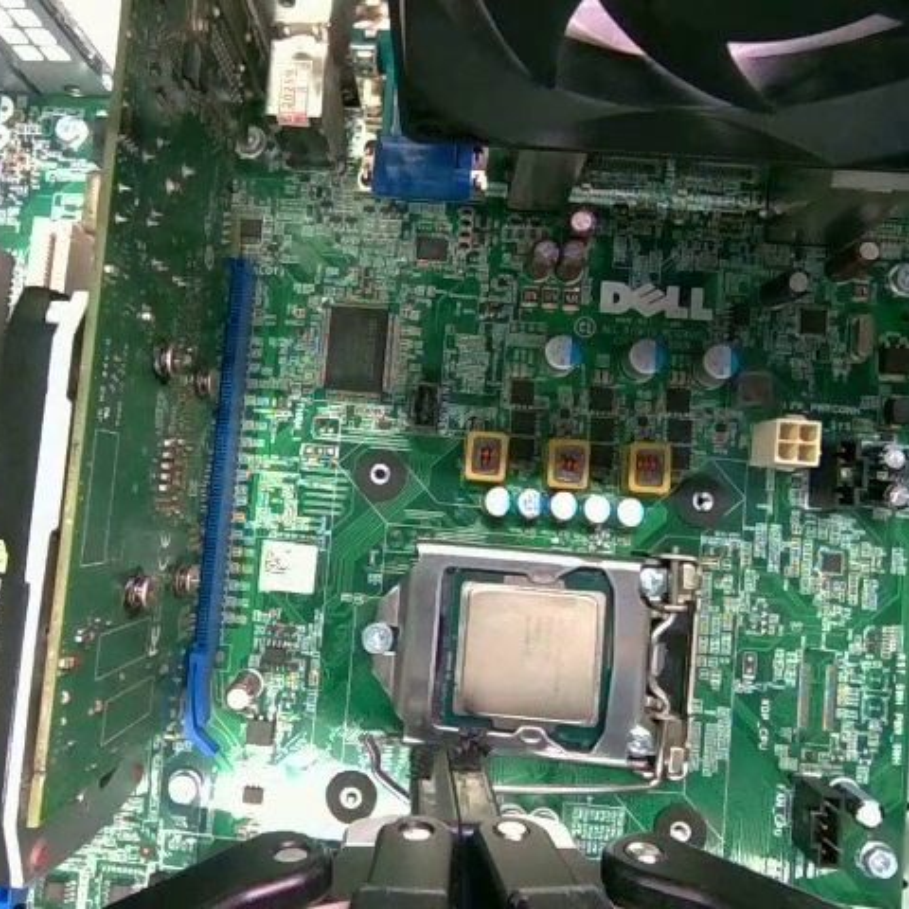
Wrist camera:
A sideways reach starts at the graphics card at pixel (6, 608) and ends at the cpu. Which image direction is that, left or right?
right
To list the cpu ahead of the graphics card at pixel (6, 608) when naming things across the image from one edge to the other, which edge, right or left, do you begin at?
right
